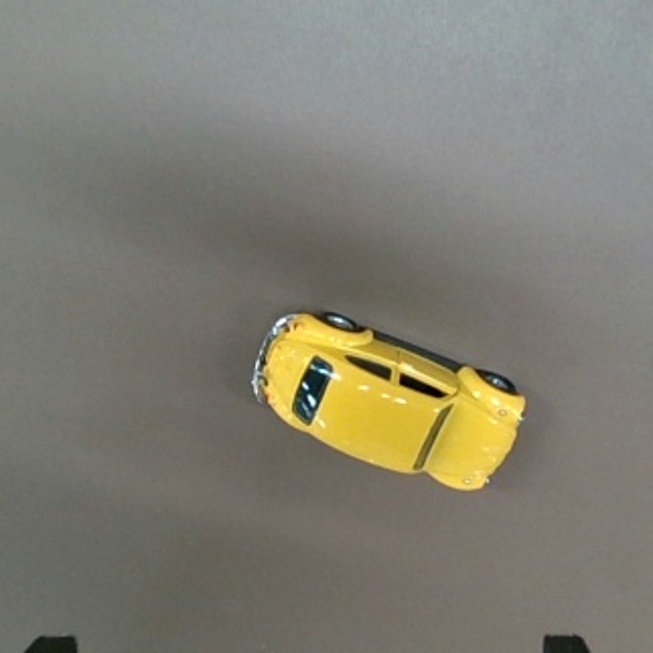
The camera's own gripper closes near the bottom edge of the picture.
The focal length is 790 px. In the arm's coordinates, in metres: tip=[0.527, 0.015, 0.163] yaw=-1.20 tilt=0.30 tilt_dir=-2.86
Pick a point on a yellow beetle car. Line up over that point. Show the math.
Yellow beetle car: at (400, 406)
Going straight down, the gripper lands at: (343, 389)
Error right in the picture ≈ 0.021 m
Error up in the picture ≈ -0.007 m
Picture right, in the arm's axes = (cos(yaw), sin(yaw)) = (cos(-1.20), sin(-1.20)) = (0.362, -0.932)
Picture up, in the arm's axes = (-sin(yaw), cos(yaw)) = (0.932, 0.362)
Move = error right × picture right + error up × picture up = 0.021 × (0.362, -0.932) + (-0.007) × (0.932, 0.362) = (0.001, -0.022) m
Goal = tip + move = (0.527, 0.015) + (0.001, -0.022) = (0.528, -0.007) m
Distance to move = √(0.001² + (-0.022)²) = 0.022 m
Lined up before the move (within 0.02 m)? 0.022 ≥ 0.02, so no
